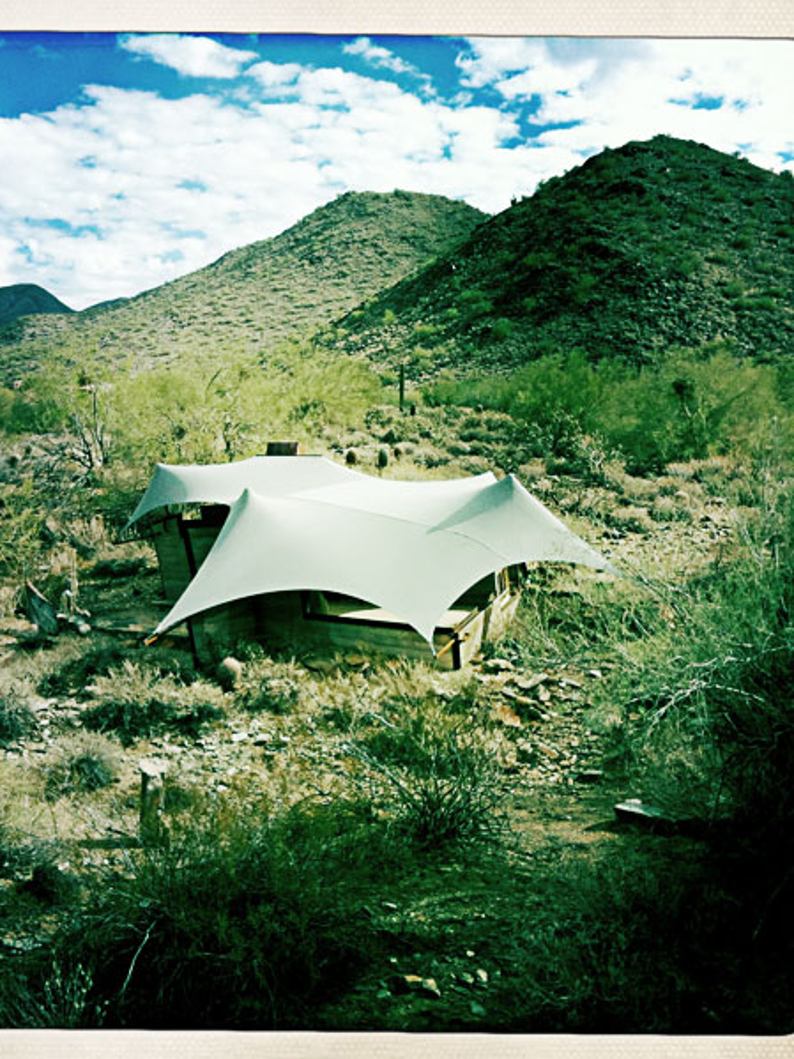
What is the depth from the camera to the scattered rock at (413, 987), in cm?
207.4
